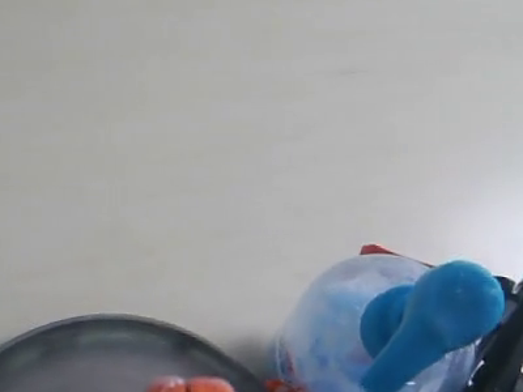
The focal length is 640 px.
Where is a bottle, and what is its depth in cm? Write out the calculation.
Position in the image: (378, 341)
Edges: (313, 283), (468, 381)
Apparent size = sqrt((468 - 313)**2 + (381 - 283)**2) = 183 px
True size ~ 8.4 cm
Distance from the camera = focal length * true size / apparent size = 640 * 8.4 / 183 = 29.4 cm
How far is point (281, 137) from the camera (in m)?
0.582
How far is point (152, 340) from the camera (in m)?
0.444
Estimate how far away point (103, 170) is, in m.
0.508
